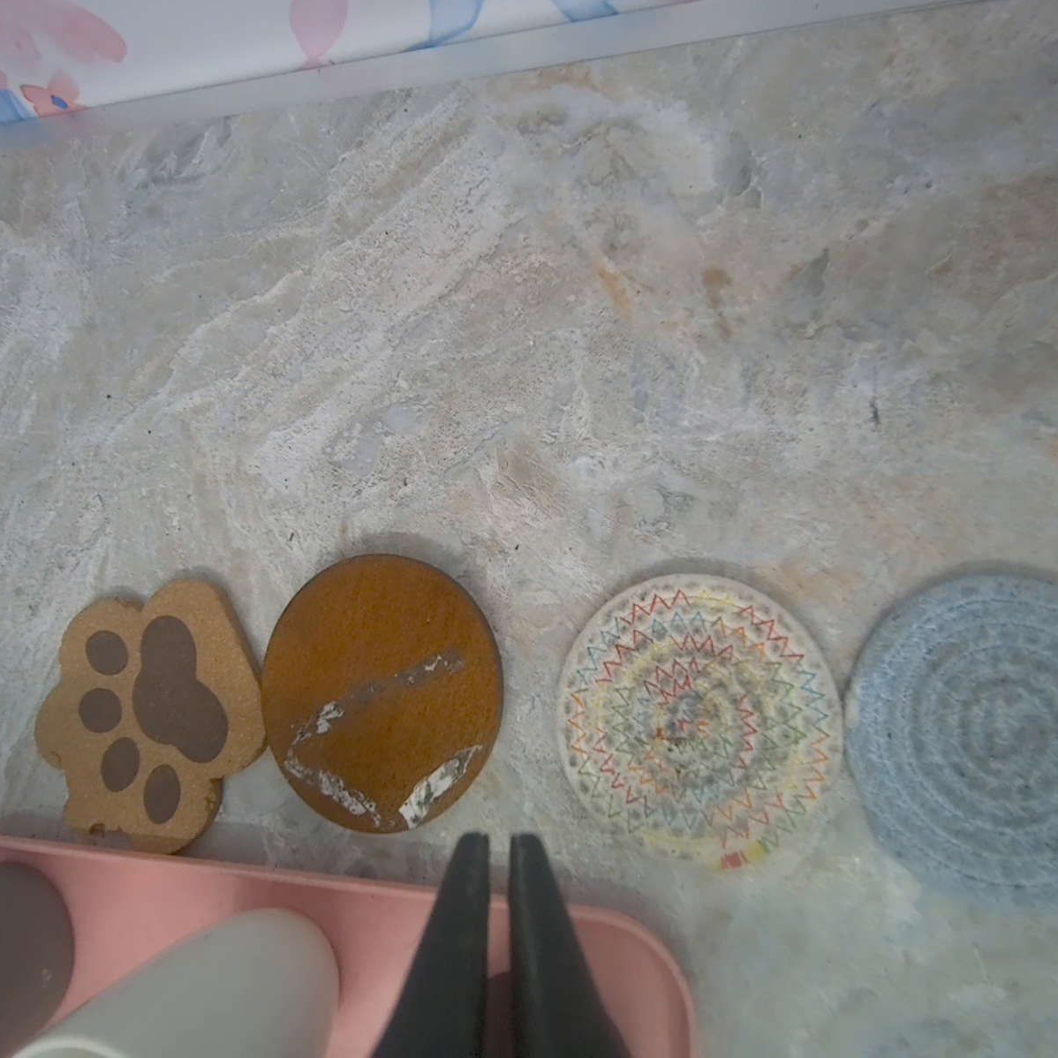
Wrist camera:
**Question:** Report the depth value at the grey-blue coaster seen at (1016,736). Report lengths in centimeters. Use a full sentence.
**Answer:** The camera is separated from the grey-blue coaster seen at (1016,736) by 21.6 cm.

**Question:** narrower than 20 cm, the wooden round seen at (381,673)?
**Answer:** Yes.

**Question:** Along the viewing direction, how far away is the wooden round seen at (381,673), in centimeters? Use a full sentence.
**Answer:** In this image, the depth of the wooden round seen at (381,673) is roughly 26.2 cm.

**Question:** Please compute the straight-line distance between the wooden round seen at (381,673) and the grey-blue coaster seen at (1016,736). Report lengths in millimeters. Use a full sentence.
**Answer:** Measured in 3D, the distance from the wooden round seen at (381,673) to the grey-blue coaster seen at (1016,736) is 246 mm.

